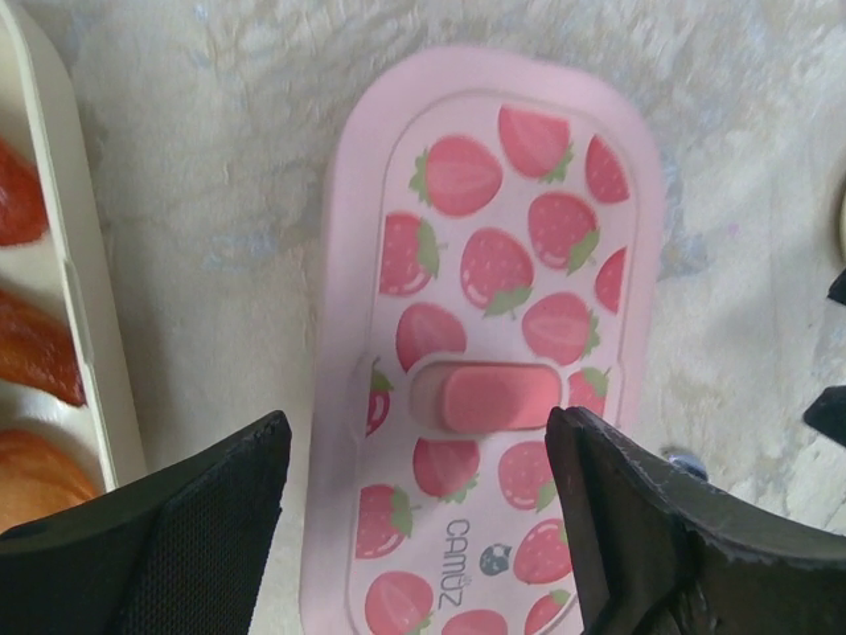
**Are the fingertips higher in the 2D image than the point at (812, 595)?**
yes

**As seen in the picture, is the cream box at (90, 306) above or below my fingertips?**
above

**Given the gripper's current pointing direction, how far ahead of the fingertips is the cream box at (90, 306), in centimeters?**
roughly 1.7 cm

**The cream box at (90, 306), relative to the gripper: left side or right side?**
left

